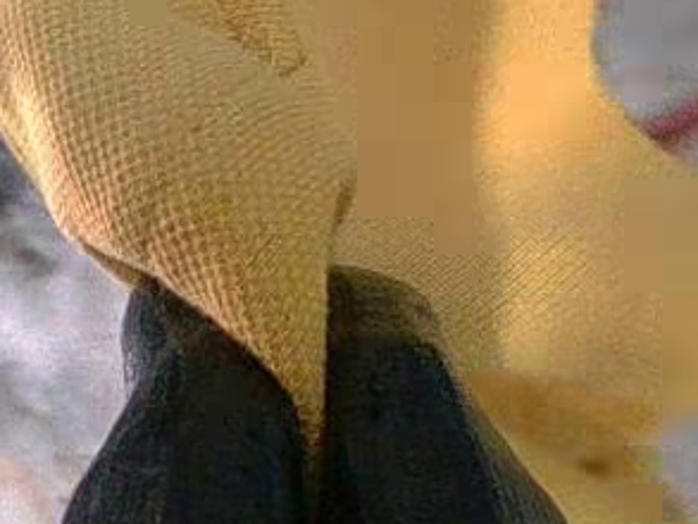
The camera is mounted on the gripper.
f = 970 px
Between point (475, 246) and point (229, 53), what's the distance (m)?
0.047

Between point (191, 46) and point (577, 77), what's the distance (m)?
0.060

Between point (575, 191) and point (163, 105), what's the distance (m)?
0.065

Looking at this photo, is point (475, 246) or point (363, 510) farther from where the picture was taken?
point (475, 246)

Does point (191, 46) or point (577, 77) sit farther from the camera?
point (577, 77)

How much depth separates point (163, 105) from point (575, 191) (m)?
0.049

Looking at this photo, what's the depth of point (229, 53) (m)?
0.082

